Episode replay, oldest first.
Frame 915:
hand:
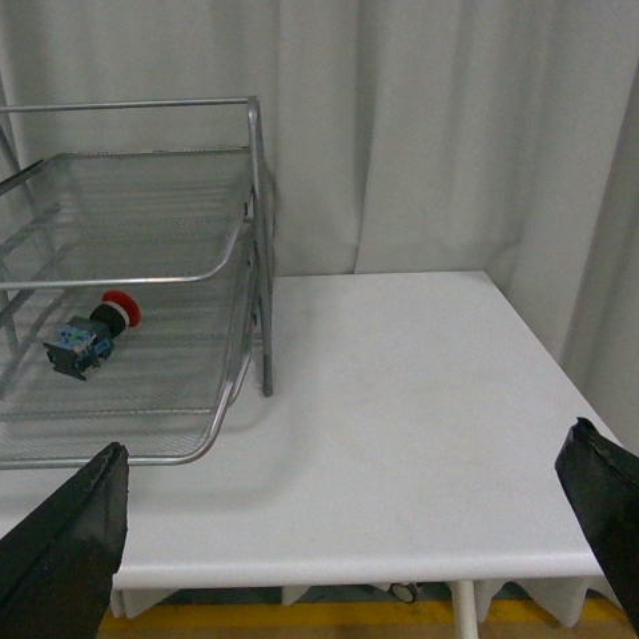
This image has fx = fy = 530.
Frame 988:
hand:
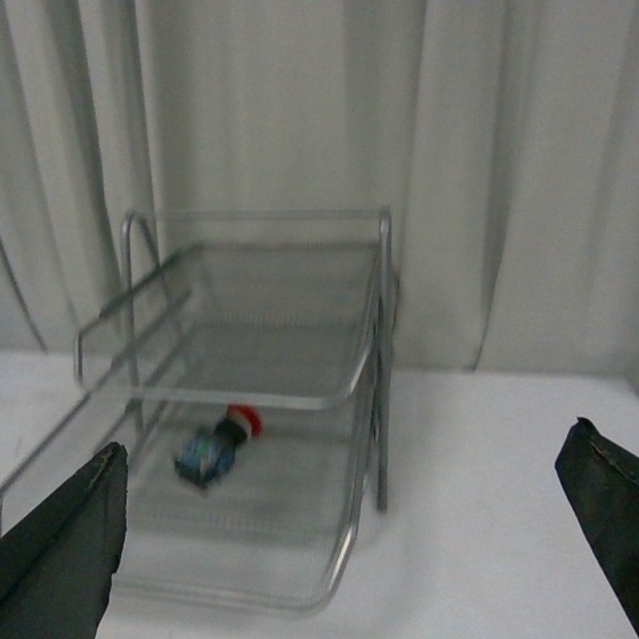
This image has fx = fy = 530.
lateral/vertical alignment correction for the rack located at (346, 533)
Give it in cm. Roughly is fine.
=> Right by 3cm; down by 22cm
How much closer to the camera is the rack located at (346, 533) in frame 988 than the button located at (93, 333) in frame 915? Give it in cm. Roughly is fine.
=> 8cm
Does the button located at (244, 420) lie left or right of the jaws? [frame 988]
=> Left
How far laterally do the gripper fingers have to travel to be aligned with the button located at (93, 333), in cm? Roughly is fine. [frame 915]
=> Left by 16cm
